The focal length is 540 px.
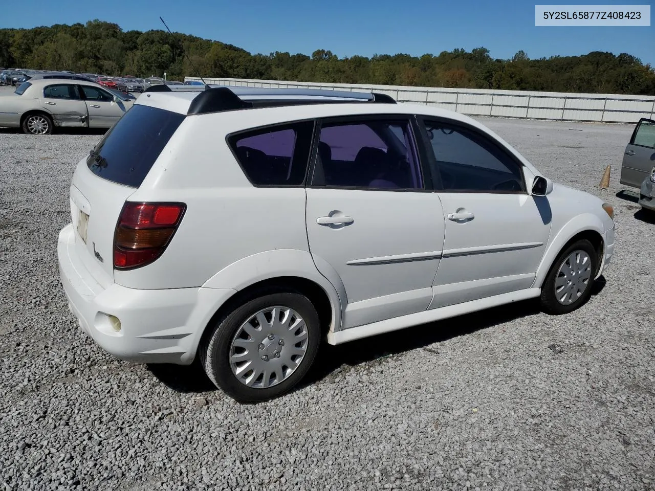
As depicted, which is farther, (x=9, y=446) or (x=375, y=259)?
(x=375, y=259)

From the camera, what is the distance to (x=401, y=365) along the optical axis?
3.83 m

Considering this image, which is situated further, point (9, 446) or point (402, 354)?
point (402, 354)

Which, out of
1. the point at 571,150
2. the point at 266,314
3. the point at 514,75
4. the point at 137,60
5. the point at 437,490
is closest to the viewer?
the point at 437,490

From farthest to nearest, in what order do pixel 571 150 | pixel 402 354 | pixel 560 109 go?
pixel 560 109
pixel 571 150
pixel 402 354

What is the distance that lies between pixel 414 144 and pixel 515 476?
2143 millimetres

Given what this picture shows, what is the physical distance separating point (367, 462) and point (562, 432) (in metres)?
1.20

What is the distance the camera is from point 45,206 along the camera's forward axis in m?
7.61

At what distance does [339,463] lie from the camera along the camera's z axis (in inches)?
111

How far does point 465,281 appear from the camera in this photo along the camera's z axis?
13.1 ft

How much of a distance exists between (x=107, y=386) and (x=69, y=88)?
45.0 feet

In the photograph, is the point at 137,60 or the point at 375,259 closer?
the point at 375,259

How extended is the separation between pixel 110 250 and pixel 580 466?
9.01 ft

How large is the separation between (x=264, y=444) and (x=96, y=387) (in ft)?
3.89

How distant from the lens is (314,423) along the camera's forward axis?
3.14 meters

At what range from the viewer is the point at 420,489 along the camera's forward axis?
266 centimetres

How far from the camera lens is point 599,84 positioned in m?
59.4

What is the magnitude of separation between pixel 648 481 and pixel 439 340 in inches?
68.1

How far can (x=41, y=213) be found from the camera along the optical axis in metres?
7.26

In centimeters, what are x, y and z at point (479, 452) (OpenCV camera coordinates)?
(83, 113, 295)

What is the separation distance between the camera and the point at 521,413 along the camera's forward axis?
3.32 metres

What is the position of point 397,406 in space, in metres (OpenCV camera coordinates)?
(0.44, 1.00, 3.33)

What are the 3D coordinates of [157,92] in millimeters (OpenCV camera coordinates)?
(-1122, -1011, 3549)
